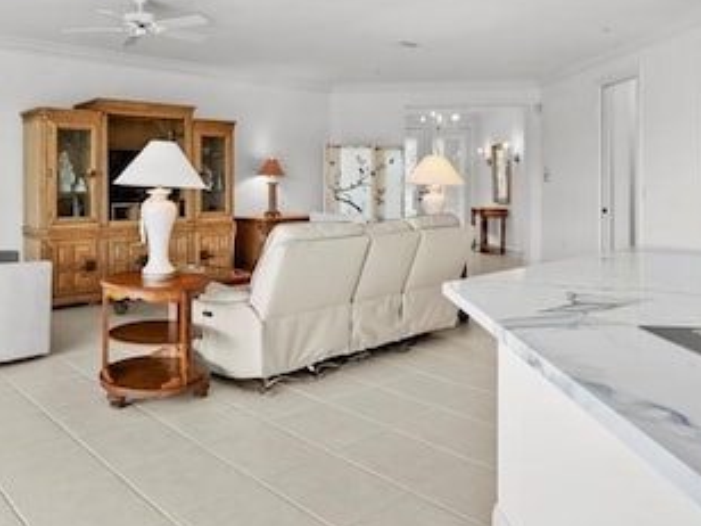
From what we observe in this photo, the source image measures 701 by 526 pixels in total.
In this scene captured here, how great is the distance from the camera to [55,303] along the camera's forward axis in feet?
17.1

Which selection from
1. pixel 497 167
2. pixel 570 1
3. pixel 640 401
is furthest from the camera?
pixel 497 167

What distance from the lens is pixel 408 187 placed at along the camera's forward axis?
29.2ft

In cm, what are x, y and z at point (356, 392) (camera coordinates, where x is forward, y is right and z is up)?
(357, -1, -69)

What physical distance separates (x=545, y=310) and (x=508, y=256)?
9015 millimetres

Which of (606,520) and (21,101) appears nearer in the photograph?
(606,520)

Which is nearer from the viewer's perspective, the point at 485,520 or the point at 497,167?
the point at 485,520

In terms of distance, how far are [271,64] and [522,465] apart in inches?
222

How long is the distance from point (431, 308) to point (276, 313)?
1.59 metres

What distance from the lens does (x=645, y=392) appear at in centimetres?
109

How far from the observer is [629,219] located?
7.67 meters

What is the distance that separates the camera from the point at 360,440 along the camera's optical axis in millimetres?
2930

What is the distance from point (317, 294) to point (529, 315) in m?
2.10

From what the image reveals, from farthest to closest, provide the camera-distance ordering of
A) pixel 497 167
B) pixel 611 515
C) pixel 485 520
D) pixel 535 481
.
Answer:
1. pixel 497 167
2. pixel 485 520
3. pixel 535 481
4. pixel 611 515

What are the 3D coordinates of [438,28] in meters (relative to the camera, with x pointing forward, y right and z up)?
(5.53, 0.72, 2.06)

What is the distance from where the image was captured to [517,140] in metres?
10.7

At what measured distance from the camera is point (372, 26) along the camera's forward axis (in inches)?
210

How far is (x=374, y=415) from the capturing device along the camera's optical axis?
3.24 metres

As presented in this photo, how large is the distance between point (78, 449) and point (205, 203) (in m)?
4.21

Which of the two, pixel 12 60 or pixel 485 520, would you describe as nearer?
pixel 485 520

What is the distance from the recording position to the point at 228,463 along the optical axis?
8.48ft

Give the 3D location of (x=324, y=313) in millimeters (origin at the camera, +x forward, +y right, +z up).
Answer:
(3745, -187, -279)

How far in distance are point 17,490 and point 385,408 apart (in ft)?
5.88
